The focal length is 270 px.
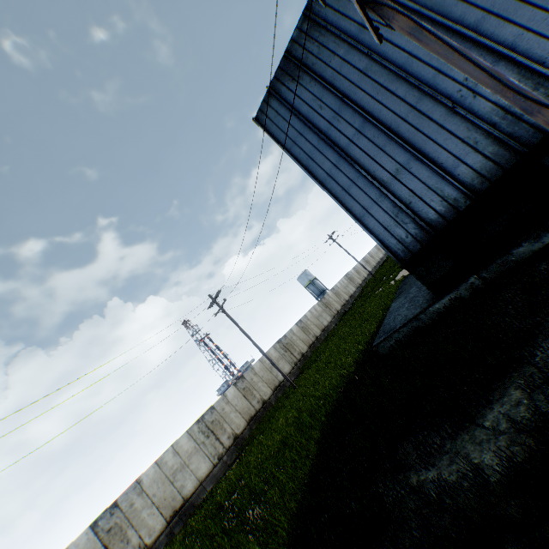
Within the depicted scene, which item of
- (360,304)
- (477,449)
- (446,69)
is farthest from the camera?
(360,304)

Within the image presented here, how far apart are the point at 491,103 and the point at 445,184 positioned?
2.24m

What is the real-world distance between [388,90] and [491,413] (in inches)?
378

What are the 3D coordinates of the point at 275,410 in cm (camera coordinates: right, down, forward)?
(9, 967, 1953)

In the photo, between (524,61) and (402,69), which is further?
(402,69)

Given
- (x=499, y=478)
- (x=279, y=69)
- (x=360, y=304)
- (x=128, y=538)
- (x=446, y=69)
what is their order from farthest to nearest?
(x=360, y=304) > (x=128, y=538) > (x=279, y=69) > (x=446, y=69) > (x=499, y=478)

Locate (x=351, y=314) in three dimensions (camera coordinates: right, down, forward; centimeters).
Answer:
(774, 402, 2767)

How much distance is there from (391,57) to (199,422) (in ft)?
72.2

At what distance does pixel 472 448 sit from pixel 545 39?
9.47 metres

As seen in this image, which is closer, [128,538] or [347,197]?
[347,197]

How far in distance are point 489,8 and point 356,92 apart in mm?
3804

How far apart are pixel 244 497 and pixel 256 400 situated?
12343 mm

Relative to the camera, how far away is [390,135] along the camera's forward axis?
929 cm

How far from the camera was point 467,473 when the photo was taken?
3695 millimetres

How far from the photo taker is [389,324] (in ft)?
37.4

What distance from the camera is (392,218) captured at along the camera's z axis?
962 centimetres

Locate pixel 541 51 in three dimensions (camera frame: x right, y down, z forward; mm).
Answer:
(6586, -5508, 6766)

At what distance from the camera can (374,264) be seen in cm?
5534

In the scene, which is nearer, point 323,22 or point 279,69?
point 323,22

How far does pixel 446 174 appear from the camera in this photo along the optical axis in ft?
27.6

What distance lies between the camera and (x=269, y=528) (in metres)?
6.56

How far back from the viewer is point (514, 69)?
7125 mm

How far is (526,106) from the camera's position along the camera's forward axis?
3512 mm
